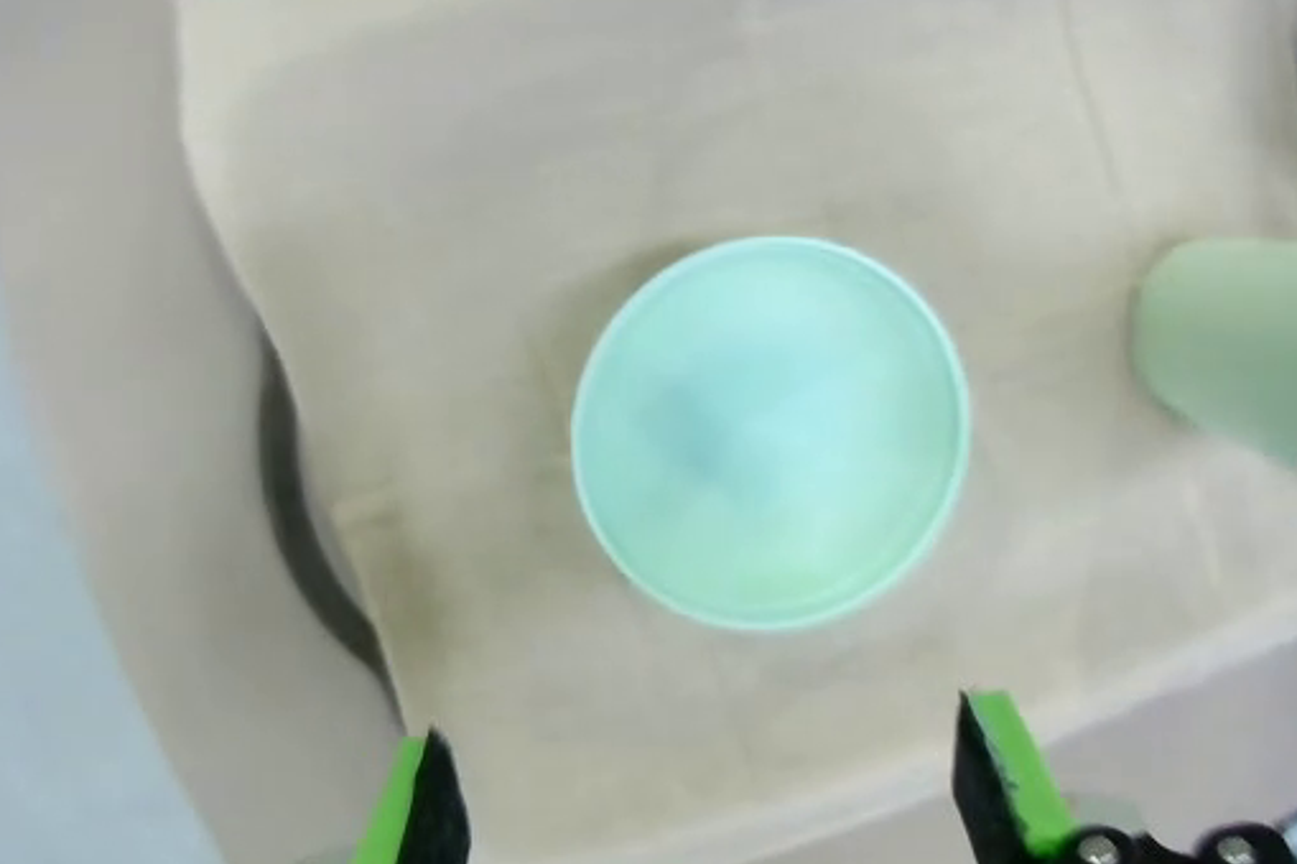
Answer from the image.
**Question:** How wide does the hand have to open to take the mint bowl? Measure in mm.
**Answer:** Approx. 118 mm.

